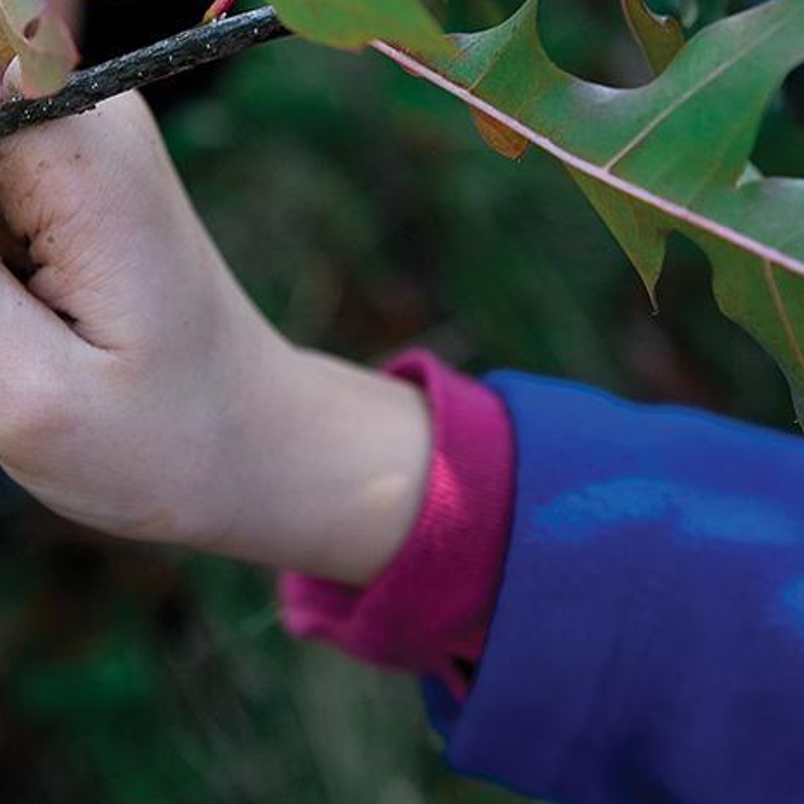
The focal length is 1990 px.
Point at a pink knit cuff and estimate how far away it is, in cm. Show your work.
Location: (435, 548)
Edge pixels: (382, 664), (486, 389)
Size in pixels = √((486 - 382)² + (664 - 389)²) = 294 px
Real size ≈ 6.5 cm
Depth = focal length · real size / size in pixels = 1990 · 6.5 / 294 = 44.0 cm
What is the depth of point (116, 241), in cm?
37.0
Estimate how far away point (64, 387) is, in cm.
36.8
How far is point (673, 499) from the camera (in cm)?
44.3
